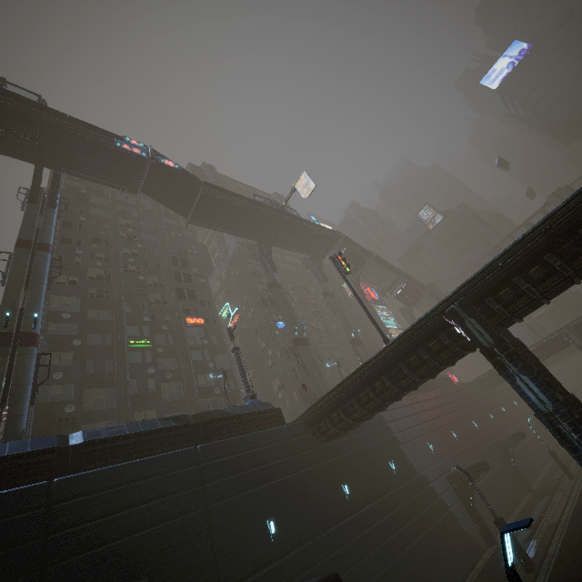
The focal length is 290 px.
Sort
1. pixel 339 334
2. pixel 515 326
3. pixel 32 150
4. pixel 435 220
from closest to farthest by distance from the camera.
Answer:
pixel 32 150, pixel 339 334, pixel 515 326, pixel 435 220

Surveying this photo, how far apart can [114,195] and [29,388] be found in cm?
3366

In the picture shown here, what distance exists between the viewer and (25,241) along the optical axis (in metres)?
23.0

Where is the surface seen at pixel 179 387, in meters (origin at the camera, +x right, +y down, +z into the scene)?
(-11.25, 9.78, 29.39)

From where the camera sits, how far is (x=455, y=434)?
99.3 feet

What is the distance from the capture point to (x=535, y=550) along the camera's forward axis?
18.4m

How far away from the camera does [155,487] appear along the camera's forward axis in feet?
43.6

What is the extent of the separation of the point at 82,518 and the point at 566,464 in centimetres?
4661

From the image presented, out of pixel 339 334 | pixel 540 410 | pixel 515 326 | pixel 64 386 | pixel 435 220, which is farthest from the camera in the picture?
pixel 435 220

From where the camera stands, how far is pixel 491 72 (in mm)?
69938

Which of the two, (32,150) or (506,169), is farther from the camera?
(506,169)

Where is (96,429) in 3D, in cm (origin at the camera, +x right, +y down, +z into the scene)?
(-961, 686, 1440)

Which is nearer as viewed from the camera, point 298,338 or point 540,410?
point 540,410

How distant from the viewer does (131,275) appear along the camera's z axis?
3362cm

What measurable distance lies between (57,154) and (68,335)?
17.0 m

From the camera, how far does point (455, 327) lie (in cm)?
1403

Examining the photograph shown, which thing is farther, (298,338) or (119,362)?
(298,338)

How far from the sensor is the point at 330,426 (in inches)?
741

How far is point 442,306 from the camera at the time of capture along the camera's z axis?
46.7 ft

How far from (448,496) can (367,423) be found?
27.8 feet

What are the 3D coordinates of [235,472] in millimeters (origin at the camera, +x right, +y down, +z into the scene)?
(-3021, 9800, 15719)

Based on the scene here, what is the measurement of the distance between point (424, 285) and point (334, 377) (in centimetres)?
2647

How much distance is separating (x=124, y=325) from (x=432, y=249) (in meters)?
72.2
